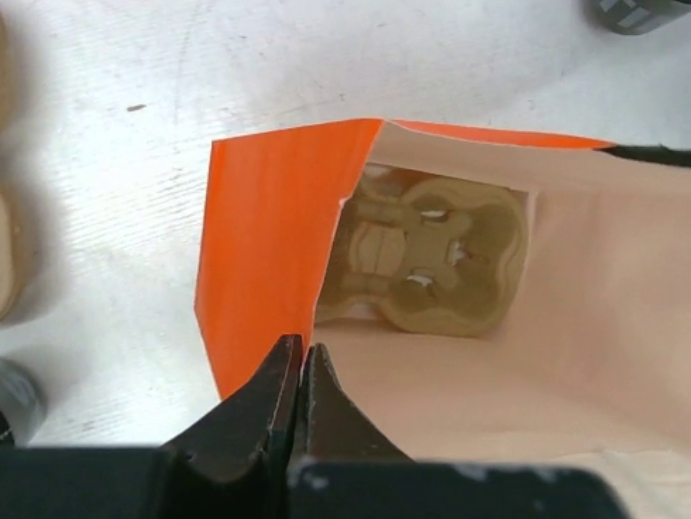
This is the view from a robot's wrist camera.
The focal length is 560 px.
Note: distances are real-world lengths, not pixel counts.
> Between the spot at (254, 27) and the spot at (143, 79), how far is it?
about 87 millimeters
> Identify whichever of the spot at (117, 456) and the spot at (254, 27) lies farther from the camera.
the spot at (254, 27)
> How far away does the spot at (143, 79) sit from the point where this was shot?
about 388 millimeters
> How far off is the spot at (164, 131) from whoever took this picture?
about 393 millimeters
